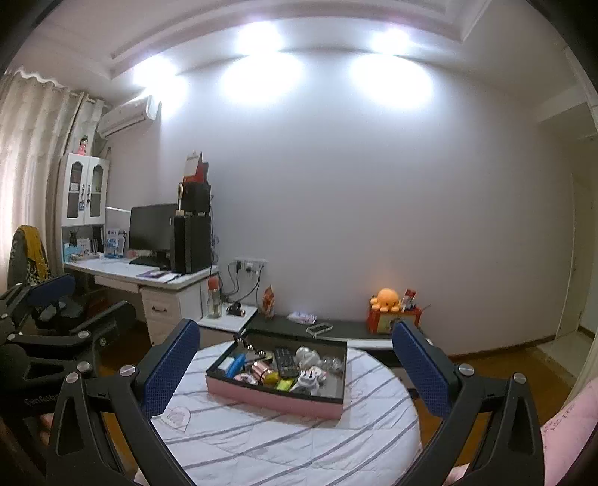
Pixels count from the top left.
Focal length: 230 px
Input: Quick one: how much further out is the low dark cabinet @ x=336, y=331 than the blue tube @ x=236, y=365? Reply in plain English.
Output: Estimated 0.92 meters.
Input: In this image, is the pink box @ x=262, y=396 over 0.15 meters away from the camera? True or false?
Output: true
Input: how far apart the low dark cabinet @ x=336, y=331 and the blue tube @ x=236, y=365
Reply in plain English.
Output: Roughly 1.02 meters in a straight line.
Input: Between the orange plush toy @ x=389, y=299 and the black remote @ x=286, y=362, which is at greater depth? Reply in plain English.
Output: It would be the orange plush toy.
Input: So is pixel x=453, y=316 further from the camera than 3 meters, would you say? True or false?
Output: false
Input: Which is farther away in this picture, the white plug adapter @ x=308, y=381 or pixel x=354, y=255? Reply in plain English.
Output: Pixel x=354, y=255 is the more distant one.
